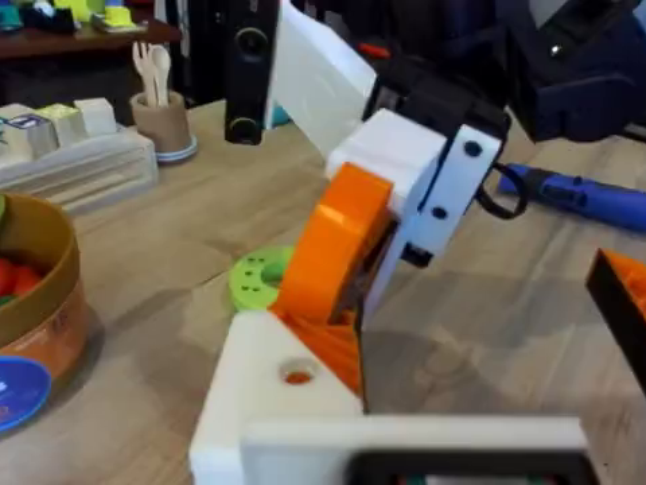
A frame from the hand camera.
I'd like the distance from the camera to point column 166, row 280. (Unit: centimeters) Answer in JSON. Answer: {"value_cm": 43.4}
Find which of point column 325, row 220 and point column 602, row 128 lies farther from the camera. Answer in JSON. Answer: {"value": "point column 602, row 128"}
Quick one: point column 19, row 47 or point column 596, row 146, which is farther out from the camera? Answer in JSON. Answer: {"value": "point column 19, row 47"}
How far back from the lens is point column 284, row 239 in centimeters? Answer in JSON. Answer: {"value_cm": 49.8}
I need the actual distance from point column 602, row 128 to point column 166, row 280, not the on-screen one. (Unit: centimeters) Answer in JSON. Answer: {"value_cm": 35.2}
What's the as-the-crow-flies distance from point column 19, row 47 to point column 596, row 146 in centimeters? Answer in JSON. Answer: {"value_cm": 133.0}
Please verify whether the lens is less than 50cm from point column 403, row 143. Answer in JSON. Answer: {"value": true}
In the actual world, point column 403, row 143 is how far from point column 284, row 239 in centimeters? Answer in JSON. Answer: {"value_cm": 32.1}
